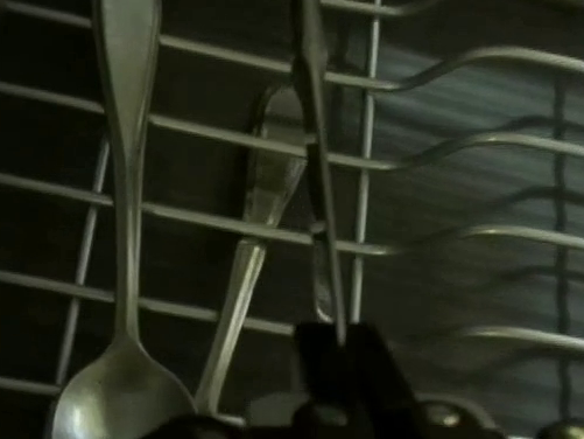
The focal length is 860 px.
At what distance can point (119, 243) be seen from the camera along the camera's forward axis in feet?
0.777

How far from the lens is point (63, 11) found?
279 millimetres

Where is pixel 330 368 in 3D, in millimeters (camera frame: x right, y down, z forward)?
(6, 25, 147)

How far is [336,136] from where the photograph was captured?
293 mm

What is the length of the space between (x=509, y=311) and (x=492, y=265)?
16 mm

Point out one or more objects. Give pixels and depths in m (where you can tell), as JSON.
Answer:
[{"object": "thin metal utensil", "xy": [315, 102]}, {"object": "wire dish rack", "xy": [490, 141]}, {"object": "spoon", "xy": [122, 387], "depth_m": 0.222}]

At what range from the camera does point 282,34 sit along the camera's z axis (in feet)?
0.989

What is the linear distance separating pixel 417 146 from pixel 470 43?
1.90 inches

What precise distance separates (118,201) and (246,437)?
13.5cm

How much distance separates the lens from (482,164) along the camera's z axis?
1.003ft

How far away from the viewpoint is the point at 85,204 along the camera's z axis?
25.7 cm

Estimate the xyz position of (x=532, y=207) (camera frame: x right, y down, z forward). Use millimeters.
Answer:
(80, -3, 306)

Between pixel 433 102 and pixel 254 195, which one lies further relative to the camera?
pixel 433 102

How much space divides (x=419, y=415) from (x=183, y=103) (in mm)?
173

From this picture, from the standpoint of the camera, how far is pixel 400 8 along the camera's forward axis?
1.029ft

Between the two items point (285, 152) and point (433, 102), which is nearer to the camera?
point (285, 152)

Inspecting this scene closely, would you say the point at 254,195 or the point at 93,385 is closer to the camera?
the point at 93,385

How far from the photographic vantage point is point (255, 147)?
0.922ft
